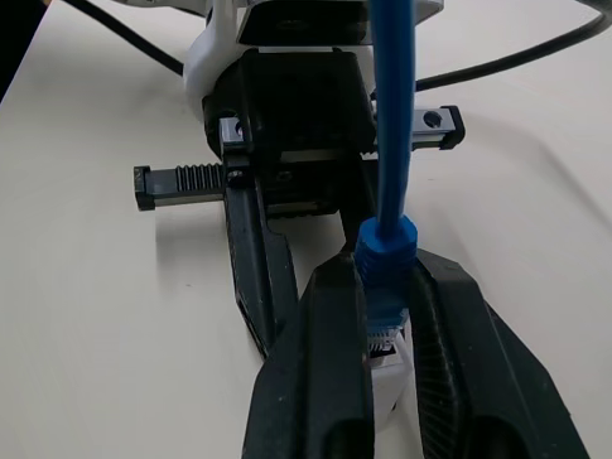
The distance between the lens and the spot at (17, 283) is 178 mm.
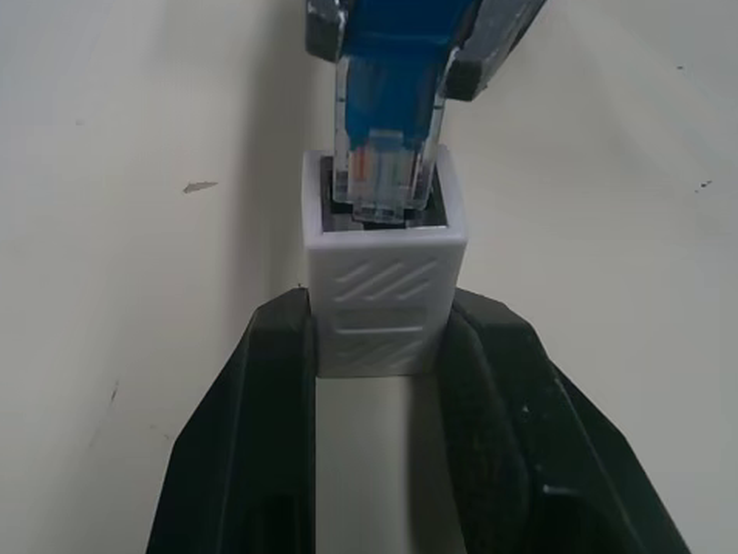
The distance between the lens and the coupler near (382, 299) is 84 mm.
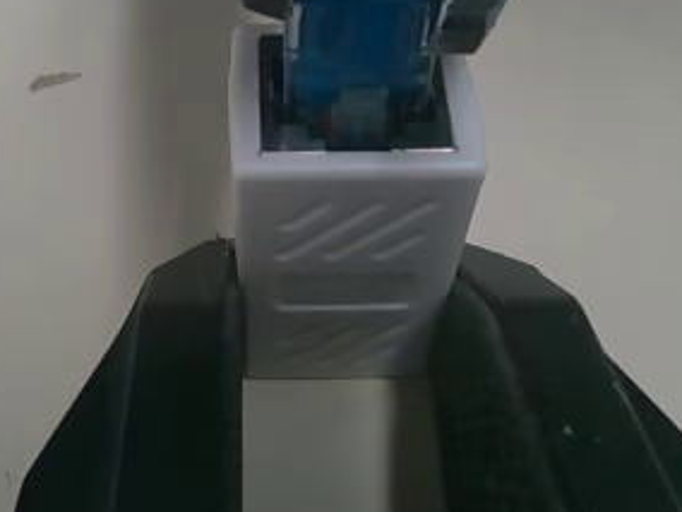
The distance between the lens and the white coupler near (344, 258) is 83 mm.
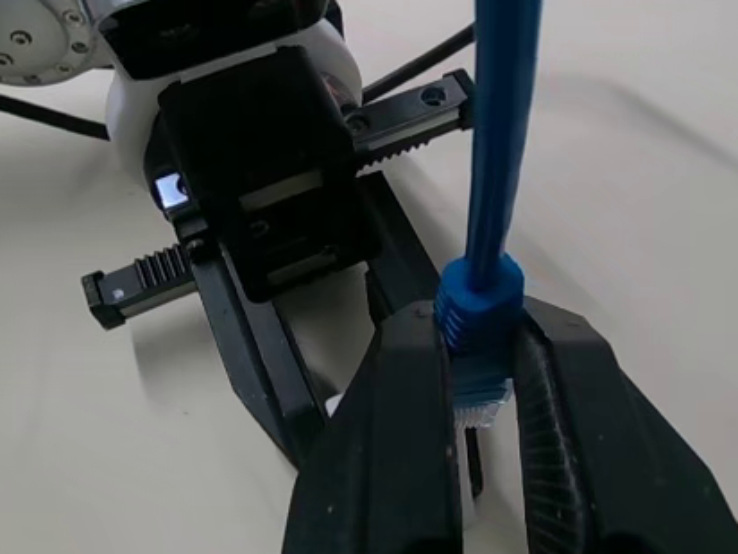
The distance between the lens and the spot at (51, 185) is 263 mm.
